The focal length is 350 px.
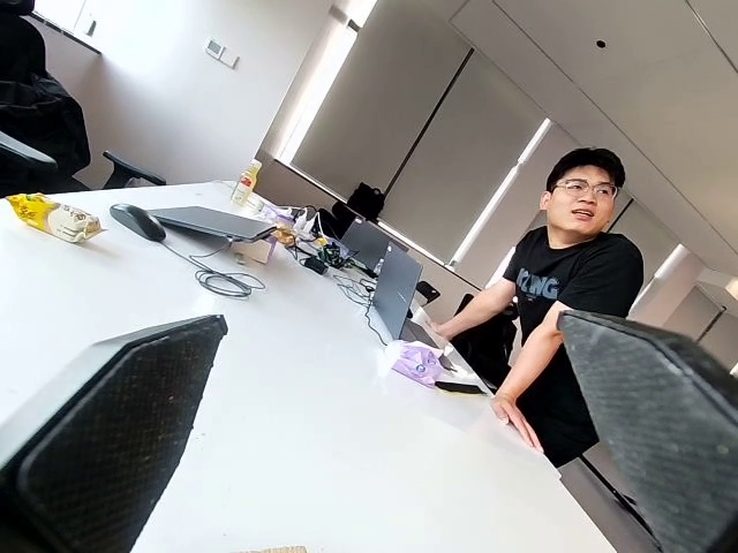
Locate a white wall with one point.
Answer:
(151, 93)

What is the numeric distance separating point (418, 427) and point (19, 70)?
5.652 feet

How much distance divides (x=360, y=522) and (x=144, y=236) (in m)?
0.62

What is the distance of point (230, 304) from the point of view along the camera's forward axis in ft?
2.04

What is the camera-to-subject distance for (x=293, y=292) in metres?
0.88

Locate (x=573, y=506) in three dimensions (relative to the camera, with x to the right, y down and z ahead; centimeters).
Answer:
(38.9, 41.9, 71.2)

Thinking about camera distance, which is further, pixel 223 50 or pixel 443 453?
pixel 223 50

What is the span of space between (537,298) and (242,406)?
956 millimetres

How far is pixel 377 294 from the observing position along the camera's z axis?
3.897 ft

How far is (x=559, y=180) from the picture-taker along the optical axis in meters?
1.06

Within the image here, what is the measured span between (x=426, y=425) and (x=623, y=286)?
0.68 m

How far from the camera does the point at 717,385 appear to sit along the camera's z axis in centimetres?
5.2

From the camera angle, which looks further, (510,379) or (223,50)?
(223,50)

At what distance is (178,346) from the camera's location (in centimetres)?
7.2

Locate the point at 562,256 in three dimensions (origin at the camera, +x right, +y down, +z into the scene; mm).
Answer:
(538, -130, 1047)

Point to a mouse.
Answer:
(136, 220)

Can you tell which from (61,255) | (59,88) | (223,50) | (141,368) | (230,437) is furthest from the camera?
(223,50)

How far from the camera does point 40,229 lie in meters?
0.48

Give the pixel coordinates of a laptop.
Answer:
[213, 222]

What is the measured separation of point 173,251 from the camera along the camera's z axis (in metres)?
0.68
